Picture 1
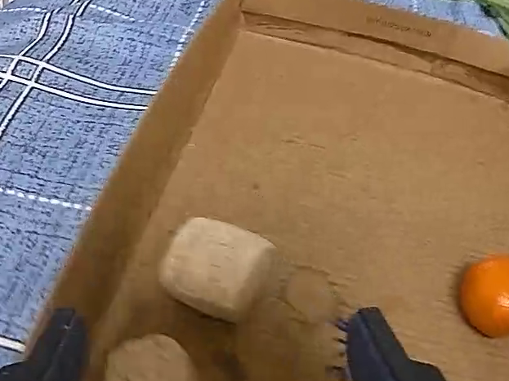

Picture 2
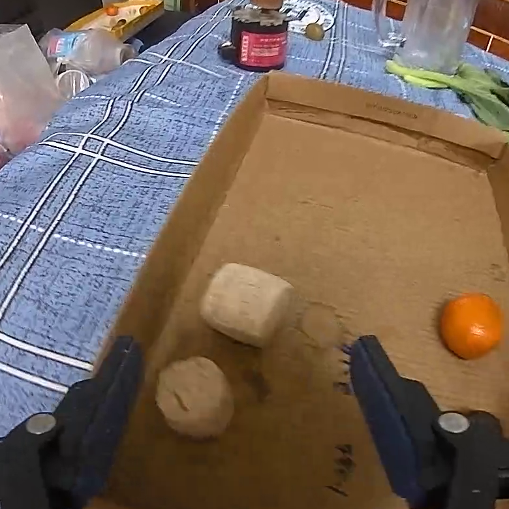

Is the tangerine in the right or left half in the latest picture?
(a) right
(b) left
a
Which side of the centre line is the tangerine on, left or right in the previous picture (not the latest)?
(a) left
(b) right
b
